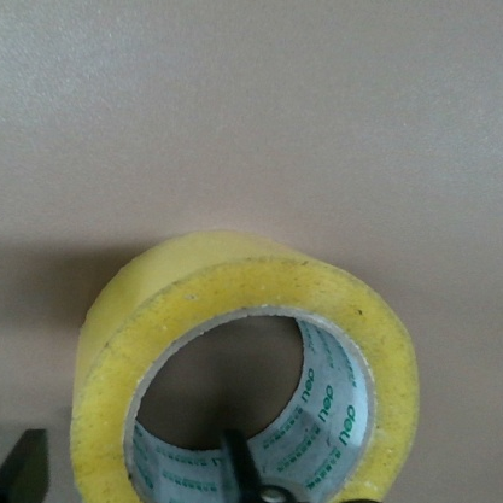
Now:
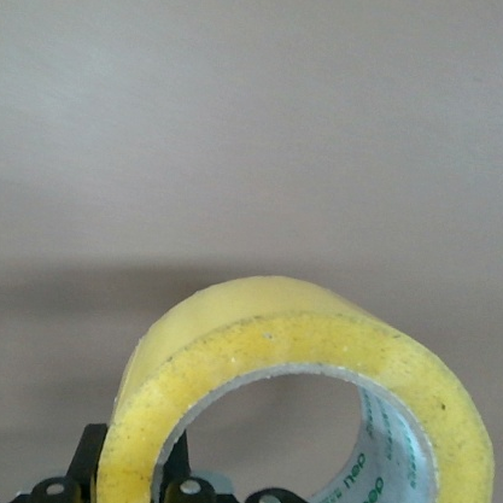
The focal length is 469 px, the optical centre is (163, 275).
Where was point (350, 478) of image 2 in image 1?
moved
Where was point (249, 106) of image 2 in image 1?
out of view
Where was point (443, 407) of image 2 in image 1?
moved
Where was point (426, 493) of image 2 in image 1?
moved
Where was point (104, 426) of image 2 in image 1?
on the gripper
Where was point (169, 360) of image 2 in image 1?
moved
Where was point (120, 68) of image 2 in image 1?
out of view
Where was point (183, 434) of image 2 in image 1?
on the gripper
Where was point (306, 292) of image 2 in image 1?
moved
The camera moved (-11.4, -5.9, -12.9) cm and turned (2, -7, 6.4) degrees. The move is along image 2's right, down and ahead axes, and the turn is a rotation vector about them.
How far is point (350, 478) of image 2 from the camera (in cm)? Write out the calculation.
In image 1: it moved, so can't triangulate
Depth by eye ≈ 16.8 cm
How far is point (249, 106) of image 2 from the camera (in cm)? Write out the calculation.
In image 1: out of view, so can't triangulate
Depth by eye ≈ 26.2 cm
